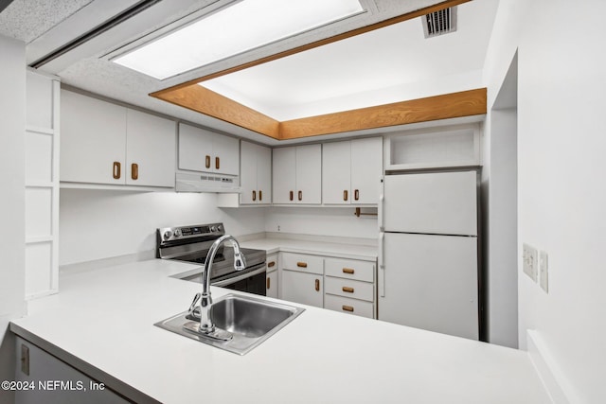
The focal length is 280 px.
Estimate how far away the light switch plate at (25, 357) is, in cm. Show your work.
Endpoints: (24, 344), (24, 374)
True size ~ 13.1 cm
Size in the image = 374 - 344 = 30 px
Depth = focal length * true size / size in the image = 280 * 13.1 / 30 = 122.3 cm
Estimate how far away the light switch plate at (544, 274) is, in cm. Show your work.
Endpoints: (543, 251), (543, 291)
True size ~ 11.2 cm
Size in the image = 291 - 251 = 40 px
Depth = focal length * true size / size in the image = 280 * 11.2 / 40 = 78.4 cm
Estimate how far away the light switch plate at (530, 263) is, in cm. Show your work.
Endpoints: (524, 243), (536, 282)
True size ~ 13.4 cm
Size in the image = sqrt((536 - 524)**2 + (282 - 243)**2) = 41 px
Depth = focal length * true size / size in the image = 280 * 13.4 / 41 = 91.5 cm
